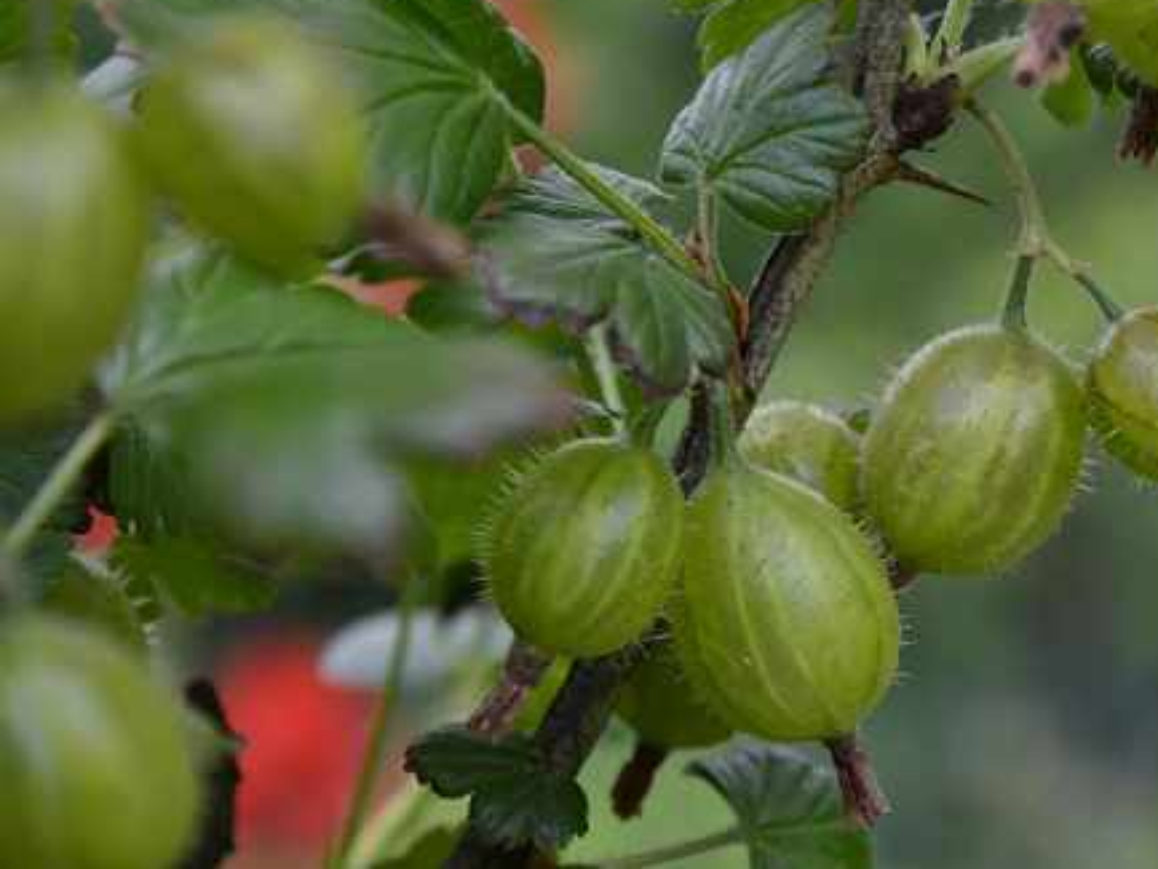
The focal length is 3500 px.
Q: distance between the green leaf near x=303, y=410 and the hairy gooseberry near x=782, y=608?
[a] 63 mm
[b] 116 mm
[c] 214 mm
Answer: a
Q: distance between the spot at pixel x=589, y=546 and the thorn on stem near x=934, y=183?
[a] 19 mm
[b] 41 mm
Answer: b
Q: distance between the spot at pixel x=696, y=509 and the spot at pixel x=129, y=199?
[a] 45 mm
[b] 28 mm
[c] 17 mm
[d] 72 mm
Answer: d
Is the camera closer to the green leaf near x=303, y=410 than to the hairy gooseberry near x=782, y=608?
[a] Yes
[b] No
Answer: a
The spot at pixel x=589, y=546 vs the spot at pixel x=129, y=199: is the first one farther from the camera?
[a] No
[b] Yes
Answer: b
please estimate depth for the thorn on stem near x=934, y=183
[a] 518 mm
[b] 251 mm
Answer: b
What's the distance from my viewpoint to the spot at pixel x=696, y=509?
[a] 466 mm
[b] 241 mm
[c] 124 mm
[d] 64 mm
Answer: b
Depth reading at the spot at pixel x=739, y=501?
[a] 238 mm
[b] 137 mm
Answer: a
